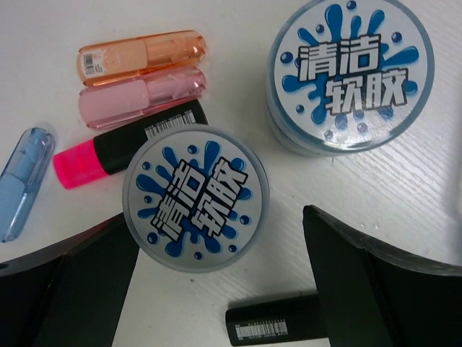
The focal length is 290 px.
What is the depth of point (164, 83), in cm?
18.0
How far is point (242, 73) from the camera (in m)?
0.186
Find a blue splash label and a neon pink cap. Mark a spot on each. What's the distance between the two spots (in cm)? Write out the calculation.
Blue splash label: pixel (351, 79), depth ≈ 11.3 cm
Neon pink cap: pixel (77, 166), depth ≈ 18.5 cm
Difference in the image plane ≈ 15.2 cm
Depth difference = 18.5 − 11.3 = 7.2 cm
Total distance = √(difference in the image plane² + depth difference²) = √(15.2² + 7.2²) = 16.8 cm
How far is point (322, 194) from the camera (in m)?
0.183
